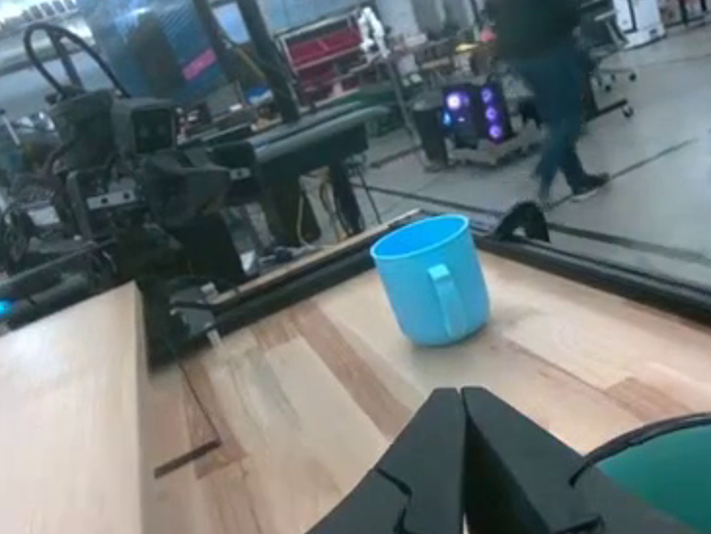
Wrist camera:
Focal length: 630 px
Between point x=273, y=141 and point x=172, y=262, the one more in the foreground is point x=172, y=262.
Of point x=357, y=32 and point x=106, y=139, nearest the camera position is point x=106, y=139.
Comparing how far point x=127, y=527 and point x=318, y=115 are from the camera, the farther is point x=318, y=115.
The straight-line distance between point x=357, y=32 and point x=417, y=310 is 5.019m.
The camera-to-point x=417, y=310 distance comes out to 0.510m.
